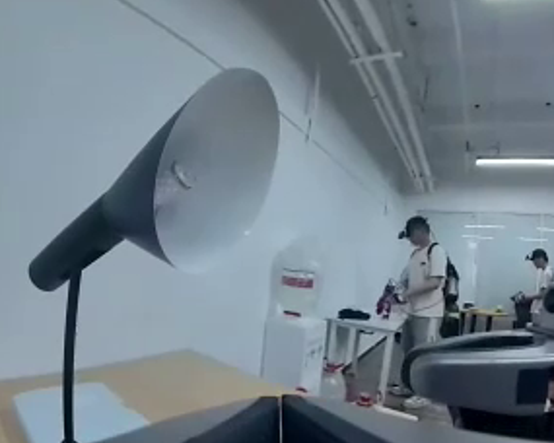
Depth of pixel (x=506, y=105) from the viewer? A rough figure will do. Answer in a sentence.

The estimated depth of pixel (x=506, y=105) from the camera is 11 feet.

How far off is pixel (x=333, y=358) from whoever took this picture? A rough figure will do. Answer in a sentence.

Relative to the camera, pixel (x=333, y=358) sits at a depth of 8 feet.

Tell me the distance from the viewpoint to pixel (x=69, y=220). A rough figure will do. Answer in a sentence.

The range from the camera to pixel (x=69, y=220) is 3 feet.

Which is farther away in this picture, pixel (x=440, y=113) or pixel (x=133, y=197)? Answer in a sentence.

Ranking pixel (x=440, y=113) and pixel (x=133, y=197) by depth, the farther comes out as pixel (x=440, y=113).

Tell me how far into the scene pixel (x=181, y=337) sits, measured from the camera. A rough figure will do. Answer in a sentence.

The camera is separated from pixel (x=181, y=337) by 4 feet.

